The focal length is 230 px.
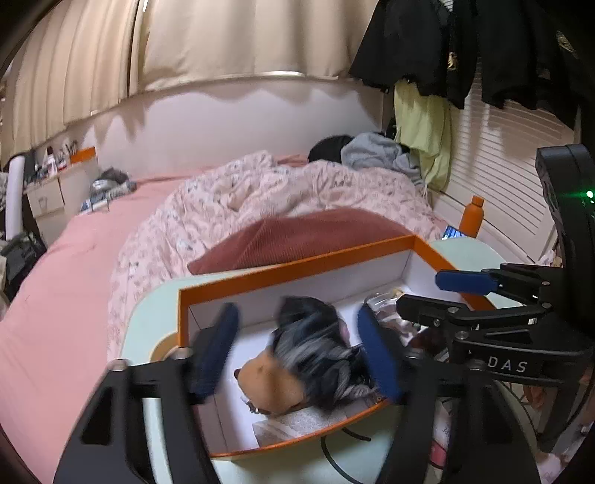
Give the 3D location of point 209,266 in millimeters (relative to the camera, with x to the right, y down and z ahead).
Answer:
(-133, 26, 335)

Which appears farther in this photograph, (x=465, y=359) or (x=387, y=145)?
(x=387, y=145)

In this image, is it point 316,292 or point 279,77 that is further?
point 279,77

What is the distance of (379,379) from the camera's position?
2.87 inches

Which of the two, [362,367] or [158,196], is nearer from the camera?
[362,367]

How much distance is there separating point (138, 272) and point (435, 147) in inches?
45.05

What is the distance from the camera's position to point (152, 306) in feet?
0.754

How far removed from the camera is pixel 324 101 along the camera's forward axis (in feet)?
3.685

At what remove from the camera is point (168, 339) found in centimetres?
19.8

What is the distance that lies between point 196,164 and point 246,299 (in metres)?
1.263

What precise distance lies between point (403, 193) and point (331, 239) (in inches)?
28.73

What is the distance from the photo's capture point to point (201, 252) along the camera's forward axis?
0.544 m

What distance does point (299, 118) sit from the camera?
1.164 m

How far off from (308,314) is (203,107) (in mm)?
1302

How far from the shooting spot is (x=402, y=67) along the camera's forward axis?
24.98 inches

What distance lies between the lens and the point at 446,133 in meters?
0.731

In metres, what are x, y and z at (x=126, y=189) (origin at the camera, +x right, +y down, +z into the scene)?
(-0.963, -0.339, 1.008)

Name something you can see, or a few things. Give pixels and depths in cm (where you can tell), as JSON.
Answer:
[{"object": "black lace-trimmed cloth", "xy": [316, 350]}, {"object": "orange box", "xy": [297, 264], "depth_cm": 19.2}, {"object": "tan soft toy", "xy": [268, 383], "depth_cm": 14.0}]
